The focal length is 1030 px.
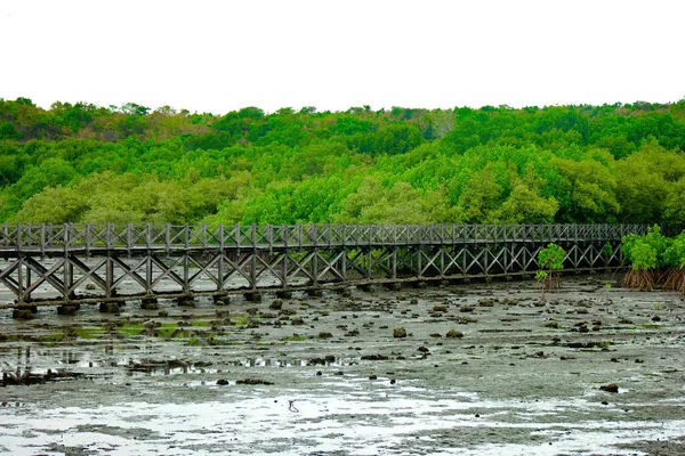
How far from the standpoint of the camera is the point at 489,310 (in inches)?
2093

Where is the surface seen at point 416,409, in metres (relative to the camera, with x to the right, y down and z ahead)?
(1.71, 4.23, 24.03)

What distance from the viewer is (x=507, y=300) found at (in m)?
59.0

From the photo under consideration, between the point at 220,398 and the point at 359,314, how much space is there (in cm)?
2557

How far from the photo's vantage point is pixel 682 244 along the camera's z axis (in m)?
68.6

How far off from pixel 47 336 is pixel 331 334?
10.8m

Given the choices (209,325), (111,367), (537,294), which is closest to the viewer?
(111,367)

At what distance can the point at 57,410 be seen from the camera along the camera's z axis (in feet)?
77.4

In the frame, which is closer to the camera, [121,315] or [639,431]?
[639,431]

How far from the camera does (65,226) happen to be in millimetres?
50750

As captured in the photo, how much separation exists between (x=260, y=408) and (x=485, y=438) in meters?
5.75

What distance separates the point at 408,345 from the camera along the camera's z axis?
36.7 m

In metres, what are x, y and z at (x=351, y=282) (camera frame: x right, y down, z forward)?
(0.56, 3.56, 67.94)

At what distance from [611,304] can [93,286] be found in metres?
36.1

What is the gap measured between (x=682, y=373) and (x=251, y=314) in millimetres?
24478

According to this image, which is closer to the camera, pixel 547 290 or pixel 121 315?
pixel 121 315

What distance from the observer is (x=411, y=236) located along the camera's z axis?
76125 mm

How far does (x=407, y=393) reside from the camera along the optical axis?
26.2 m

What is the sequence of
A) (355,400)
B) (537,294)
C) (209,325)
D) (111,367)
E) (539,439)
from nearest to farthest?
(539,439) < (355,400) < (111,367) < (209,325) < (537,294)

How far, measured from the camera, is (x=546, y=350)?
3584cm

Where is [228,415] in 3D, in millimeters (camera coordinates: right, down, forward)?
(-2562, 4236, 23328)

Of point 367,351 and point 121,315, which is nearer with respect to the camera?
point 367,351

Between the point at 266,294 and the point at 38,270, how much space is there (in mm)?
15717
